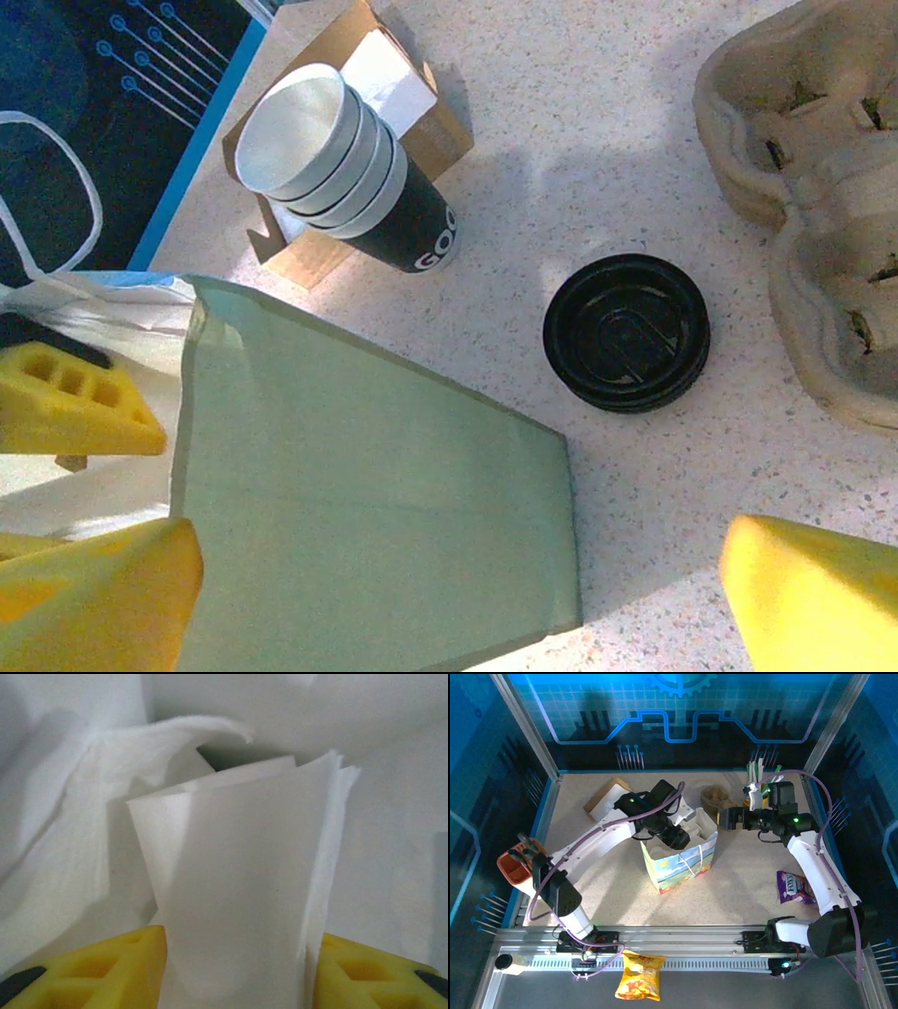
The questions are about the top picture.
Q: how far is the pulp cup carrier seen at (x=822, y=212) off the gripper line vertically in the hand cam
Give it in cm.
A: up: 1.7 centimetres
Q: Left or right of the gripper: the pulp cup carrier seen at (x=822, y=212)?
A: right
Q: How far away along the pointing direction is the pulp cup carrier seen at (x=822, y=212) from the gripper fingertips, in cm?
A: 17.3 centimetres
